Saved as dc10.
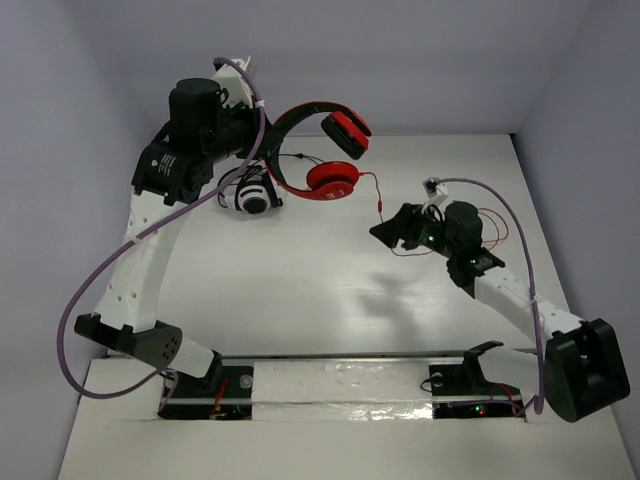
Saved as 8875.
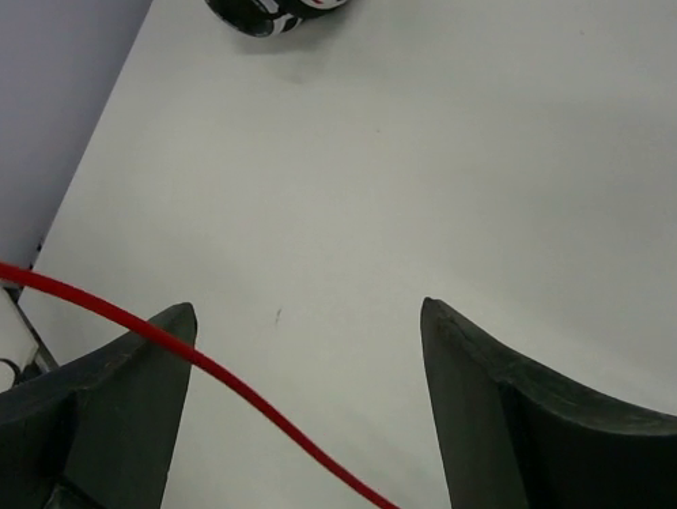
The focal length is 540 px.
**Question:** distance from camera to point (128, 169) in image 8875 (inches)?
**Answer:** roughly 23.1 in

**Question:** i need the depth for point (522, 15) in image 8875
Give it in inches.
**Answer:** roughly 12.8 in

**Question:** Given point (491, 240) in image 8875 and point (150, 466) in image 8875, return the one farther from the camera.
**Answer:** point (491, 240) in image 8875

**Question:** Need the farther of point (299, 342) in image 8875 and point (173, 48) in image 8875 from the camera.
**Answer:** point (173, 48) in image 8875

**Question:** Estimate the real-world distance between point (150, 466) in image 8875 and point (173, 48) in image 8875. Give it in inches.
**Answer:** roughly 22.7 in

